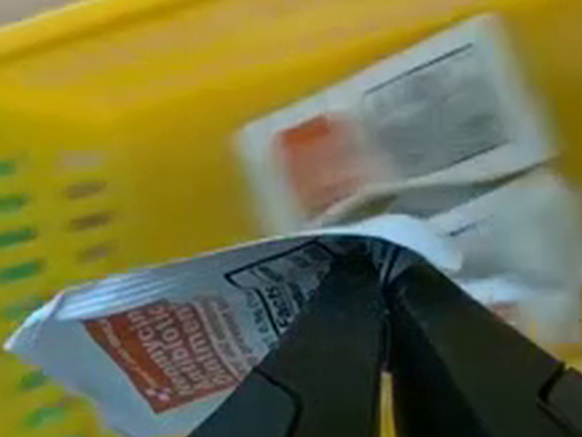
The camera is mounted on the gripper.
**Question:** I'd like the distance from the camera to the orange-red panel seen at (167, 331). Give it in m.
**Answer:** 0.127 m

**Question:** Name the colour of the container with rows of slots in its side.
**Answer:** Yellow

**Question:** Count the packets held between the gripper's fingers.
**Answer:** One

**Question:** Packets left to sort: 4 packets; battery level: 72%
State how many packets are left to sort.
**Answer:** 4 packets

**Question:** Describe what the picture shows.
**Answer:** A black gripper holds a white packet with an orange-red printed label over a yellow container, with another similar packet blurred behind it.

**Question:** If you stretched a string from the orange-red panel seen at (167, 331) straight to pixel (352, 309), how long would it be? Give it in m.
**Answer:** 0.044 m

